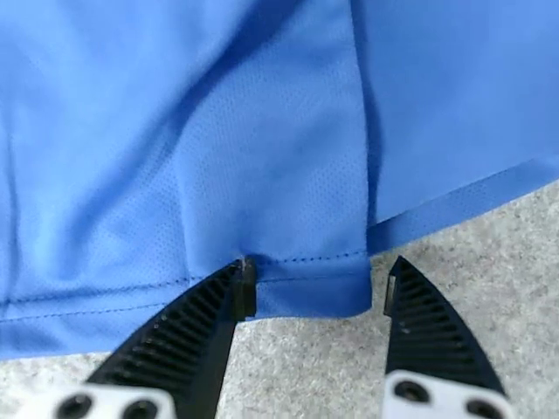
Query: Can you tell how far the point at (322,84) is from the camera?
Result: Somewhere near 11.9 cm.
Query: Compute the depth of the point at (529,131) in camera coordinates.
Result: It's roughly 12.8 cm from the lens.
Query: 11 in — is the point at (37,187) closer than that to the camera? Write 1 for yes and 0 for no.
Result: 1
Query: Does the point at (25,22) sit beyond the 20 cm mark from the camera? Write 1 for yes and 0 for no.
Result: 0
